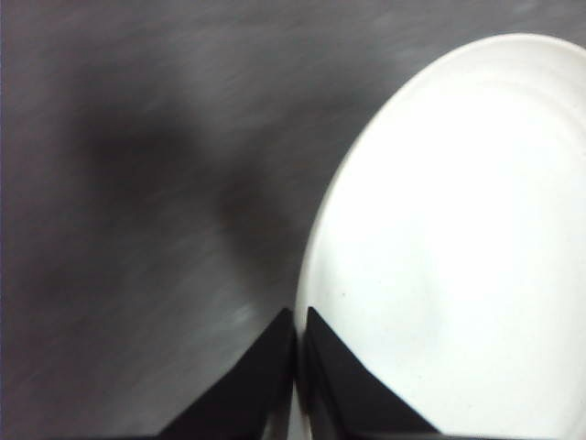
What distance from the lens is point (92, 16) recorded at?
0.956 ft

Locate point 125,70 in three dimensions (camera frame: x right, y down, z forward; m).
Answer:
(-0.120, -0.104, 0.289)

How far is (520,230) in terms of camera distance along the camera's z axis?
0.175m

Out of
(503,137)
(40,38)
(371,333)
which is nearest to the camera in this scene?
(371,333)

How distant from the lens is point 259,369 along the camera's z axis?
87 mm

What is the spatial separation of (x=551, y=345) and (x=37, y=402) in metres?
0.260

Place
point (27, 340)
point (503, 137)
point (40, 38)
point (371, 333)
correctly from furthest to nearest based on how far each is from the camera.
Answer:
point (40, 38), point (27, 340), point (503, 137), point (371, 333)

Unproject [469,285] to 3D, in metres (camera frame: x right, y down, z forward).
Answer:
(0.065, 0.025, 0.160)

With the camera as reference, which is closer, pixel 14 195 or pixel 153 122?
pixel 14 195

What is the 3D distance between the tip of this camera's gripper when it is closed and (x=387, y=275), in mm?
36

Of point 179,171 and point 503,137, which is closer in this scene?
point 503,137

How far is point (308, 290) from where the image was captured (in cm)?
11.6

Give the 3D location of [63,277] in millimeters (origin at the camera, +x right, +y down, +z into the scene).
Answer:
(-138, 33, 245)

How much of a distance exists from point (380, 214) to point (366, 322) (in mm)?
36

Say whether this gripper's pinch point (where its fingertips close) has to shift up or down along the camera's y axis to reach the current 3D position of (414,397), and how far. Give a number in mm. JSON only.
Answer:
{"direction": "down", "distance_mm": 32}

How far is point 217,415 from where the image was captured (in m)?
0.072

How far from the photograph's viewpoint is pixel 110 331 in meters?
0.245

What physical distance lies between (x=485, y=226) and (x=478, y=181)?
0.018 meters

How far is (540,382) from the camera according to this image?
0.177 m

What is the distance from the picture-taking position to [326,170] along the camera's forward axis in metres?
0.316

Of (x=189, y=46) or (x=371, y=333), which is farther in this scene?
(x=189, y=46)

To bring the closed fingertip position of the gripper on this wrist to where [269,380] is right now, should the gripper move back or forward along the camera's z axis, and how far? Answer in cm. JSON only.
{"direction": "back", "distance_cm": 4.0}

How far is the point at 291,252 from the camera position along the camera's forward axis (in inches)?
11.43

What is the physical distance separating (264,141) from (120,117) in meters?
0.098

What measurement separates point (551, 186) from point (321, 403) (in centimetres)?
15.4

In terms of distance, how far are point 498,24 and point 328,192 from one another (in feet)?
1.312

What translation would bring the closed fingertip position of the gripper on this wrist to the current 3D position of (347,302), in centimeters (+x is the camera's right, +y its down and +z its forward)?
(1.4, -0.3, 1.0)
